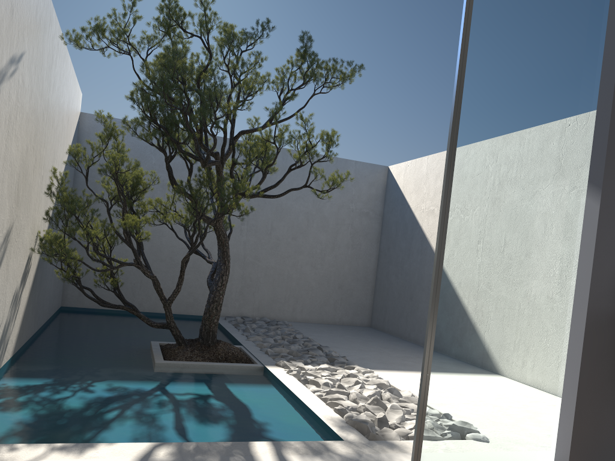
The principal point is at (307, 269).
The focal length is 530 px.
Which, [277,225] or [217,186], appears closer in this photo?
[217,186]

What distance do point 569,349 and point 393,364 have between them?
302 centimetres

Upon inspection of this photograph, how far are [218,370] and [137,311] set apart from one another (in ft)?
3.38

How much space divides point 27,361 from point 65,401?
1.22 metres

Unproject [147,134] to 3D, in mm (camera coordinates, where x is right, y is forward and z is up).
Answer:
(-1256, 4168, 1059)

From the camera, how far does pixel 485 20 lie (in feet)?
8.84

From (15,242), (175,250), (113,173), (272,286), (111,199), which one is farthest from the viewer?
(272,286)

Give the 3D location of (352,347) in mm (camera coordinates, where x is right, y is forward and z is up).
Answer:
(566, 6720, -990)

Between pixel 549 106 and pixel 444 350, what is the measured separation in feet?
4.68

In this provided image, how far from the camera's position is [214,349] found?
5168 mm

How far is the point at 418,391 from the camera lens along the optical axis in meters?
4.70

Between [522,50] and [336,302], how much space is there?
20.8 ft

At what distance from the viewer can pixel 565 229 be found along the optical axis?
9.62 feet

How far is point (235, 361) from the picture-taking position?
5.14 m

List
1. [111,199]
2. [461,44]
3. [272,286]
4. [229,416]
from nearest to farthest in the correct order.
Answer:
[461,44] → [229,416] → [111,199] → [272,286]

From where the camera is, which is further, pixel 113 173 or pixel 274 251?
pixel 274 251

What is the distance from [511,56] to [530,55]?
123mm

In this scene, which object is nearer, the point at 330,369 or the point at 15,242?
the point at 15,242

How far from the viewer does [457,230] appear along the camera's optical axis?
271 cm

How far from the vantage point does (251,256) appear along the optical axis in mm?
8358

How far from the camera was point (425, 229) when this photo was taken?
7.70m

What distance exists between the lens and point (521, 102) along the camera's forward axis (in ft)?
9.17

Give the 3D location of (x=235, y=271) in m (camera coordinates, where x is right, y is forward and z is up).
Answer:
(-1.12, 8.29, -0.04)
